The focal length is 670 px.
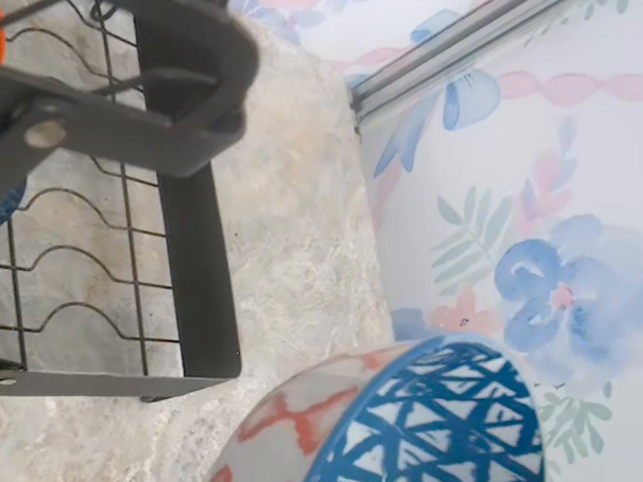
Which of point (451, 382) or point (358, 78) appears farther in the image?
point (358, 78)

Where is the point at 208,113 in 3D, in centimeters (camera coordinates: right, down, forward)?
(-2.5, -2.5, 14.7)

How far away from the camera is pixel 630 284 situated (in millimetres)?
697

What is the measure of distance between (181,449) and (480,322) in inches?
16.18

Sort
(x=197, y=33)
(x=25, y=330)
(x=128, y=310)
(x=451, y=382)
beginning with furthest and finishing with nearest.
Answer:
(x=128, y=310) > (x=25, y=330) > (x=451, y=382) > (x=197, y=33)

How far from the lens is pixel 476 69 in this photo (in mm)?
825

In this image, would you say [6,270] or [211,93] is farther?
[6,270]

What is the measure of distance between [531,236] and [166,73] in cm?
65.8

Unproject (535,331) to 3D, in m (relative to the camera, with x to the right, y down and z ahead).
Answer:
(0.197, 0.090, 0.734)

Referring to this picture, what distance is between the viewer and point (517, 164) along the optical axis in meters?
0.779

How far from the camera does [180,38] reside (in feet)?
0.414

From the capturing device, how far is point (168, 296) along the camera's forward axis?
1.509 feet

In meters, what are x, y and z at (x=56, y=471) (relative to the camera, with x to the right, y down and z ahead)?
(-0.154, 0.126, 0.358)

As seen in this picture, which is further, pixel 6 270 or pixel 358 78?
pixel 358 78

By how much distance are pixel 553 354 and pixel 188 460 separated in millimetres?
409

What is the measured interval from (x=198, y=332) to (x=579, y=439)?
0.421m

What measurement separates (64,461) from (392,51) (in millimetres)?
602

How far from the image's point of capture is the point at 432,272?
80.8 cm

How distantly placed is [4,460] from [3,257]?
11.0cm

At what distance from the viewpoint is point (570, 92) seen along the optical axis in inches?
30.08

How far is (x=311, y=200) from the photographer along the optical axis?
0.682m

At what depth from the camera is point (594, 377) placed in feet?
2.284

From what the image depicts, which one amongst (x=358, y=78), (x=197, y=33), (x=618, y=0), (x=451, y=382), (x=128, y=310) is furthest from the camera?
(x=358, y=78)
